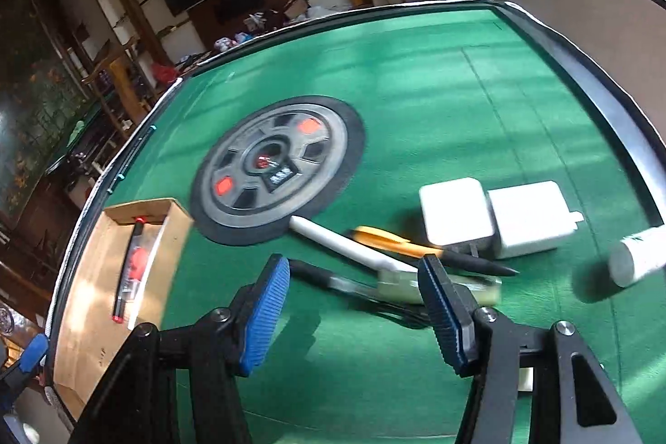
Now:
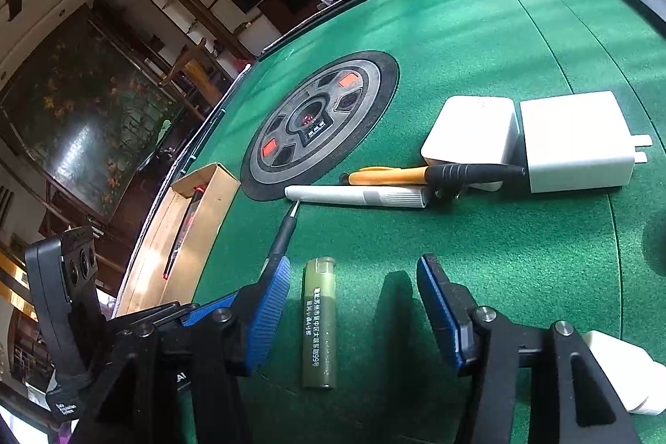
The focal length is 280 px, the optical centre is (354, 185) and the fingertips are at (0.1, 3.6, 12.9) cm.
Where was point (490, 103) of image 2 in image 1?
[464, 188]
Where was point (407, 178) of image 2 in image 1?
[413, 252]
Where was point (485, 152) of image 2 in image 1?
[468, 228]
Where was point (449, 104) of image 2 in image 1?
[433, 188]
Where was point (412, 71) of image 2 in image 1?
[378, 130]
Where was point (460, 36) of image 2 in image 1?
[422, 101]
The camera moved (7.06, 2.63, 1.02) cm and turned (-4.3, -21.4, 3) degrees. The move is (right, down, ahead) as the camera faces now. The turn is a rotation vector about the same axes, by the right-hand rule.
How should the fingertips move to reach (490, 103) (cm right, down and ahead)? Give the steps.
Match in image 1: (464, 188)
Lens distortion: significant, but it mostly cancels in the depth
Corrected for the turn = (464, 188) rotated by (4.3, 21.4, -3) degrees = (614, 154)
Shift in x = 614 − 490 = 124 px
Pixels from centre = 614 − 354 = 260 px
Depth = (focal length × move right − pixels from centre × move ahead) / shift = (280 × 7.06 − 260 × 1.02) / 124 = (1976.8 − 265.2) / 124 = 1711.6 / 124 = 13.8 cm
Right of the camera ≈ 7.6 cm
Down from the camera ≈ -4.6 cm
From the fingertips = (right, down, depth) − fingertips = (7.6, -4.6, 13.8) − (0.1, 3.6, 12.9) = (7.5, -8.2, 0.9) cm
Would closing now pinch that exact spot? no
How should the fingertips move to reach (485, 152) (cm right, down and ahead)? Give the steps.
Match in image 1: (468, 228)
Lens distortion: small
Corrected for the turn = (468, 228) rotated by (4.3, 21.4, -3) degrees = (621, 204)
Shift in x = 621 − 485 = 136 px
Pixels from centre = 621 − 354 = 267 px
Depth = (focal length × move right − pixels from centre × move ahead) / shift = (280 × 7.06 − 267 × 1.02) / 136 = (1976.8 − 272.34) / 136 = 1704.46 / 136 = 12.5 cm
Right of the camera ≈ 6.4 cm
Down from the camera ≈ -1.6 cm
From the fingertips = (right, down, depth) − fingertips = (6.4, -1.6, 12.5) − (0.1, 3.6, 12.9) = (6.3, -5.2, -0.4) cm
Would closing now pinch that exact spot? no
